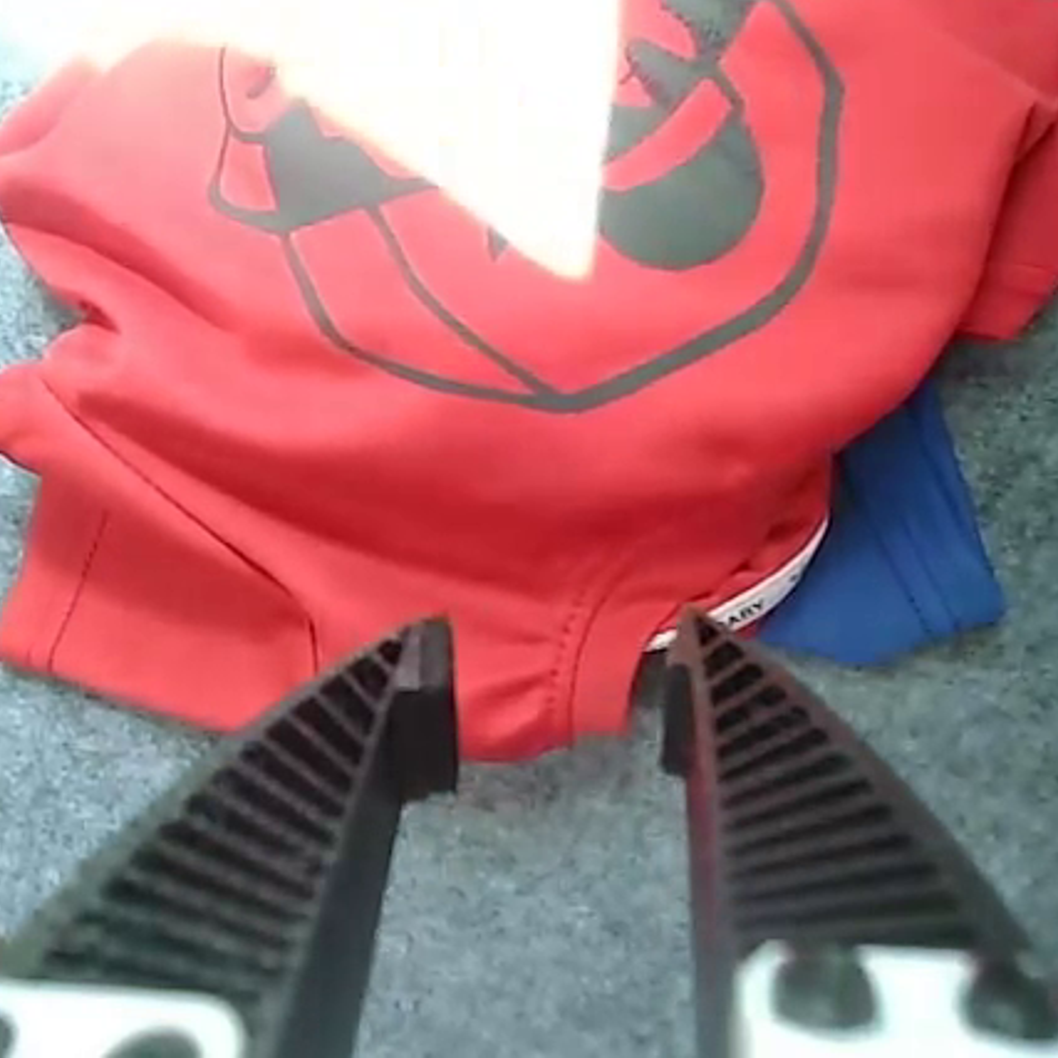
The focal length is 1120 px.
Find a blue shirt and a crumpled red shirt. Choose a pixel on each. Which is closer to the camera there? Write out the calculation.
Blue shirt: pixel (915, 551), depth ≈ 25.2 cm
Crumpled red shirt: pixel (472, 362), depth ≈ 21.7 cm
Depths: 21.7 < 25.2
Closer to the camera: crumpled red shirt
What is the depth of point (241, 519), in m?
0.247
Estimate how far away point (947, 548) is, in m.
0.251
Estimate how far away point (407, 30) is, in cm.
23.6
